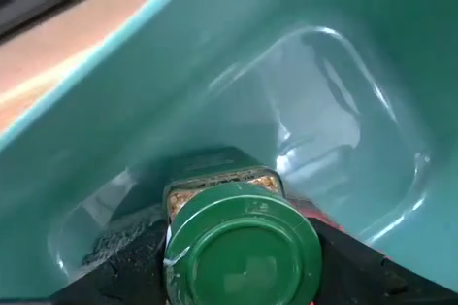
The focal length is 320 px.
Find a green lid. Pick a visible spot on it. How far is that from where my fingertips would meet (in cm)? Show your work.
Where the fingertips would meet: at (234, 232), depth ≈ 11.0 cm
Green lid: at (243, 265), depth ≈ 8.5 cm
Ahead = object depth - fingertip depth = 8.5 - 11.0 = -2.5 cm
Right of the fingertips ≈ 0.0 cm
Down from the fingertips ≈ 0.5 cm
Distance = √(ahead² + right² + down²) = √((-2.5)² + 0.0² + 0.5²) = 2.5 cm
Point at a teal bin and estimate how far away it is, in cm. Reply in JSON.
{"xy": [354, 88], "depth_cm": 18.6}
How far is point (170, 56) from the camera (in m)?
0.115
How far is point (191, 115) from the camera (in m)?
0.185
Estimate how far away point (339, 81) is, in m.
0.185
